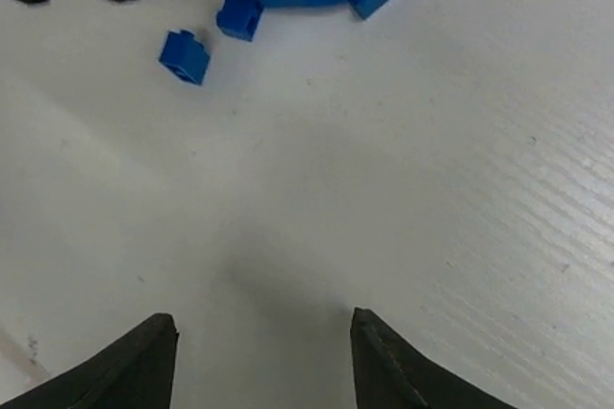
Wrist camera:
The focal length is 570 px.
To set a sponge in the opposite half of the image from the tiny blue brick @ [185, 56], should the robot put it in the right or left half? right
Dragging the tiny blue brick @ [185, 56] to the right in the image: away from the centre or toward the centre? toward the centre
